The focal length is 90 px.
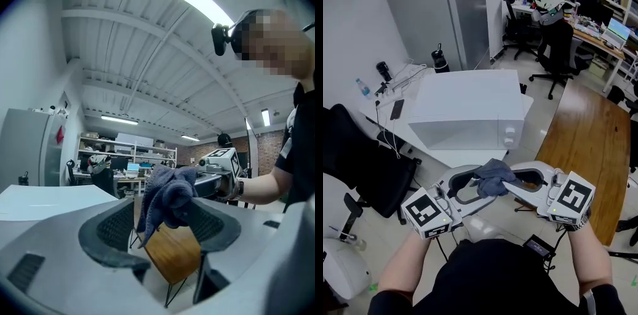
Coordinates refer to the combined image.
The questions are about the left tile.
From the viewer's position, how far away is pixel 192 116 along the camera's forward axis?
9.429 feet

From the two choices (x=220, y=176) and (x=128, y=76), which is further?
(x=128, y=76)

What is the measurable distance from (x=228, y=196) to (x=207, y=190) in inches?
2.84

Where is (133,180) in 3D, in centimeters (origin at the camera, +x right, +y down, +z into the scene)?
(-62.9, 59.9, 240.5)

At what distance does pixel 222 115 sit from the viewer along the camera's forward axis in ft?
8.370

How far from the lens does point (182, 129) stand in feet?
13.936

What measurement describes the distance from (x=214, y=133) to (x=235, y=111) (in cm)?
197.3

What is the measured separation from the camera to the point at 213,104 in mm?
2143

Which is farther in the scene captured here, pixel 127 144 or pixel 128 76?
pixel 127 144

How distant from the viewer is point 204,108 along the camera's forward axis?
241.9 centimetres

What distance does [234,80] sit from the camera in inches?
47.56

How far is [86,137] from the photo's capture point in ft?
8.446

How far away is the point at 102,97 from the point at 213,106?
323.0cm

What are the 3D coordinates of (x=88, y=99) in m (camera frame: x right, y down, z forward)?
(-2.115, -1.734, 2.152)

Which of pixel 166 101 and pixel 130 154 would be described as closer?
pixel 166 101

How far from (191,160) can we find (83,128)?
5374 mm

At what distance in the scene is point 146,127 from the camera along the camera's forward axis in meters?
3.903
